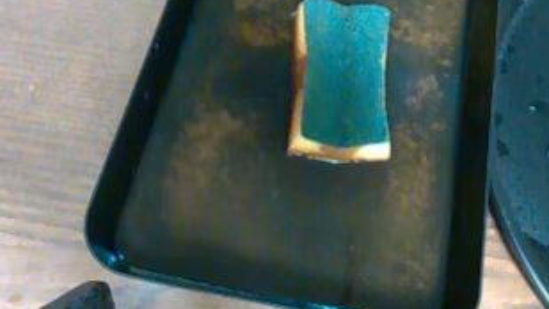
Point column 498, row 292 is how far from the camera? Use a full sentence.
From the look of it, point column 498, row 292 is 31.3 cm from the camera.

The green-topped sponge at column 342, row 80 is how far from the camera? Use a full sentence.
From the look of it, the green-topped sponge at column 342, row 80 is 31.2 cm from the camera.

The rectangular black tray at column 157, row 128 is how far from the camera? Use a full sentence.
From the look of it, the rectangular black tray at column 157, row 128 is 32.4 cm from the camera.

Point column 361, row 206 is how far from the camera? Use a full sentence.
From the look of it, point column 361, row 206 is 31.9 cm from the camera.

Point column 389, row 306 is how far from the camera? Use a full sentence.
From the look of it, point column 389, row 306 is 30.2 cm from the camera.

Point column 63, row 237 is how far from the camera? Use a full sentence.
From the look of it, point column 63, row 237 is 30.6 cm from the camera.

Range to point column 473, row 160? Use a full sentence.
From the viewpoint of this photo, point column 473, row 160 is 30.8 cm away.

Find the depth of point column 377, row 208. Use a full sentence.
Along the camera's viewing axis, point column 377, row 208 is 31.9 cm out.

